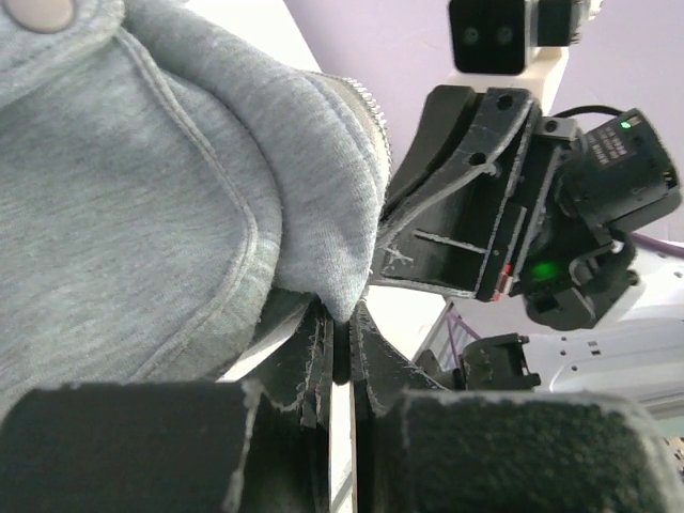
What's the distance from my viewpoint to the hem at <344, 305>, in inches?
About 5.0 in.
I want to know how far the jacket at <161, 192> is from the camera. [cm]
Depth: 13.8 cm.
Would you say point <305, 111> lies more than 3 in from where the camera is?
Yes.
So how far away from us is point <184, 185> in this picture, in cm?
Roughly 13.8 cm from the viewpoint.
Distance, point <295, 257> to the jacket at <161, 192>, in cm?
approx 5.0 cm
